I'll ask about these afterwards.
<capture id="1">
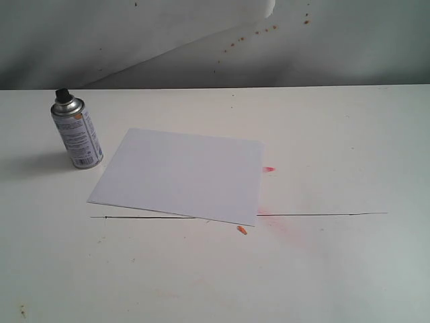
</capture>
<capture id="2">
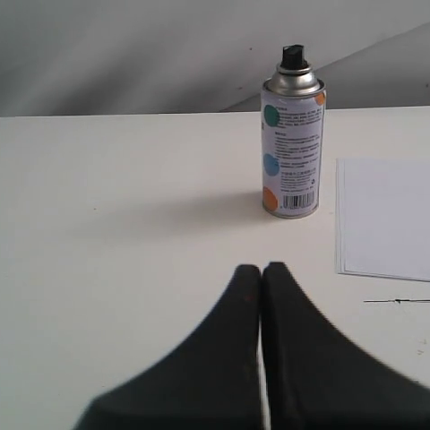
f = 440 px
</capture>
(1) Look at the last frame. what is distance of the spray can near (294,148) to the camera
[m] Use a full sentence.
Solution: The distance from the camera to the spray can near (294,148) is 0.408 meters.
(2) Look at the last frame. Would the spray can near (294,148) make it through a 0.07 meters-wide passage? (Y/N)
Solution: Y
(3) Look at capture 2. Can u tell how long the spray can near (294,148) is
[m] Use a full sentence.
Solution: The span of the spray can near (294,148) along its longest direction is 0.169 meters.
